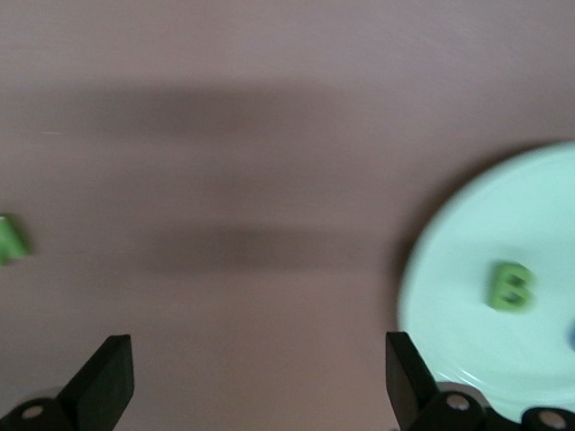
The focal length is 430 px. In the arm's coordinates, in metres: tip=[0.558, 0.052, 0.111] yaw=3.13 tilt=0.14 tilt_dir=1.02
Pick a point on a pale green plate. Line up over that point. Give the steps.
Pale green plate: pixel (553, 227)
Spot straight below the gripper: (282, 234)
Gap right in the image: about 0.166 m
Gap up in the image: about 0.008 m
Image right, in the arm's axes = (cos(yaw), sin(yaw)) = (cos(3.13), sin(3.13)) = (-1.000, 0.012)
Image up, in the arm's axes = (-sin(yaw), cos(yaw)) = (-0.012, -1.000)
Move = gap right * image right + gap up * image up = 0.166 * (-1.000, 0.012) + 0.008 * (-0.012, -1.000) = (-0.166, -0.006) m
Target = tip + move = (0.558, 0.052) + (-0.166, -0.006) = (0.392, 0.046) m
Distance to move = sqrt((-0.166)^2 + (-0.006)^2) = 0.166 m
Already lined up (within 0.02 m)? 0.166 >= 0.02, so no
